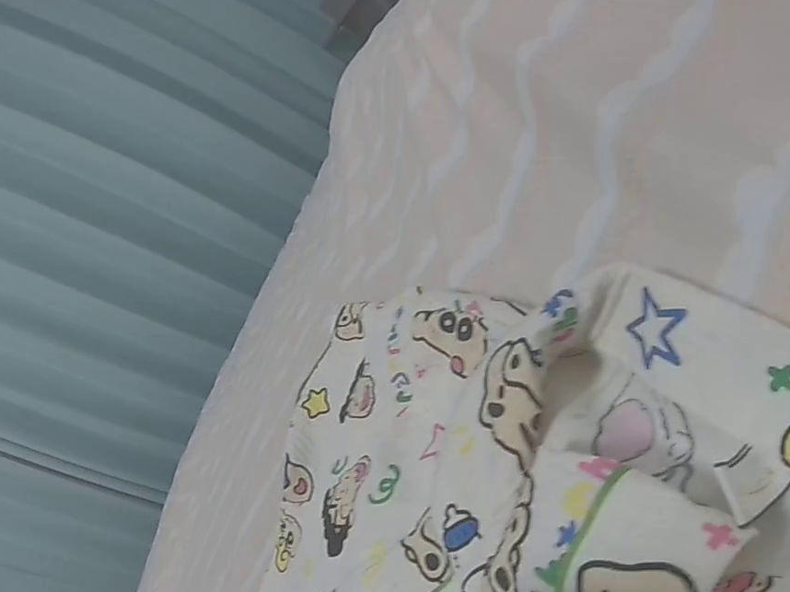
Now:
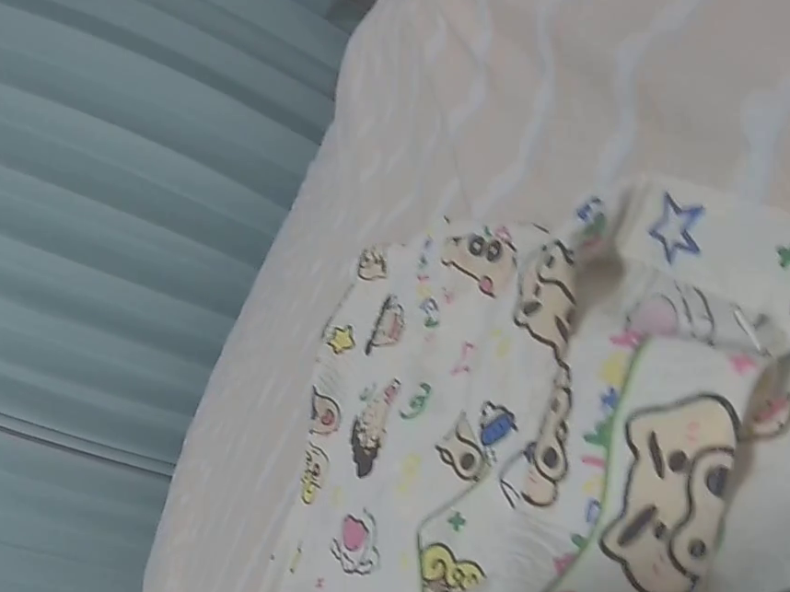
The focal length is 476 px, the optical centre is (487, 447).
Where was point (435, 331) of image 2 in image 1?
[407, 408]
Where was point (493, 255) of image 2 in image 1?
[464, 334]
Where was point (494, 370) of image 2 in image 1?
[459, 470]
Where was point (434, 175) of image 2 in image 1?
[414, 230]
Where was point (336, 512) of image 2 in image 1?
[307, 588]
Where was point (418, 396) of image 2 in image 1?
[387, 479]
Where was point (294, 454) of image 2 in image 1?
[271, 514]
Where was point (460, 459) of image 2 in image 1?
[425, 559]
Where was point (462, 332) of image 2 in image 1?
[433, 414]
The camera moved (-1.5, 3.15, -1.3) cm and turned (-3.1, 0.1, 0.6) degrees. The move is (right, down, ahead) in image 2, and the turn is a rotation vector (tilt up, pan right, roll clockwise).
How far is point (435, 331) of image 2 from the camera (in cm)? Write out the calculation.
In image 1: (407, 408)
Lens distortion: small
Without the rotation = (407, 408) rotated by (3.1, -0.1, -0.6) degrees = (405, 383)
Shift in y = 383 − 331 = 52 px
Pixels from centre = 383 − 447 = -64 px
Depth = (focal length × move down − pixels from centre × move ahead) ÷ shift = (476 × 3.15 − (-64) × (-1.3)) ÷ 52 = (1499.4 − 83.2) ÷ 52 = 1416.2 ÷ 52 = 27.2 cm
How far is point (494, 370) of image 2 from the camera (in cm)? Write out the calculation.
In image 1: (459, 470)
Lens distortion: small
Without the rotation = (459, 470) rotated by (3.1, -0.1, -0.6) degrees = (458, 445)
Shift in y = 445 − 370 = 75 px
Pixels from centre = 445 − 447 = -2 px
Depth = (focal length × move down − pixels from centre × move ahead) ÷ shift = (476 × 3.15 − (-2) × (-1.3)) ÷ 75 = (1499.4 − 2.6) ÷ 75 = 1496.8 ÷ 75 = 20.0 cm
